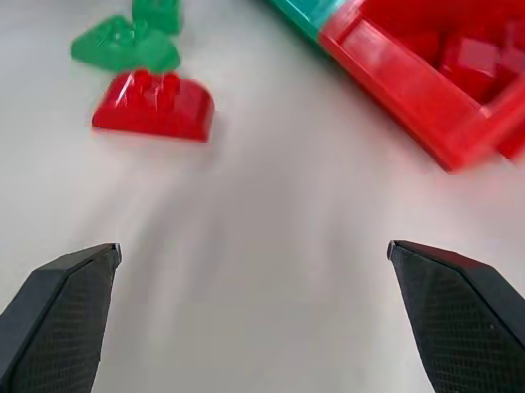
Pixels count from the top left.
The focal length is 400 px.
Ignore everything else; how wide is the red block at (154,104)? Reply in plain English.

About 3.3 cm across.

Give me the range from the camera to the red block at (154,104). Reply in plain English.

Approximately 20.4 cm.

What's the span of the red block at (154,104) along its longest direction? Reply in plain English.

About 5.8 cm, I think.

